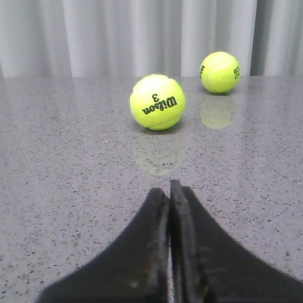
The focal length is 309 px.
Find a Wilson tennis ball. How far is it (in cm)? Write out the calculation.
Location: (157, 101)
Edges: (129, 102), (185, 102)
Size in pixels = 185 - 129 = 56 px
Physical size ≈ 6.9 cm
Depth = focal length * physical size / size in pixels = 309 * 6.9 / 56 = 38.1 cm
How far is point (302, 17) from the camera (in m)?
0.63
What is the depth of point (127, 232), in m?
0.09
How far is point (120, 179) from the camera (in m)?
0.29
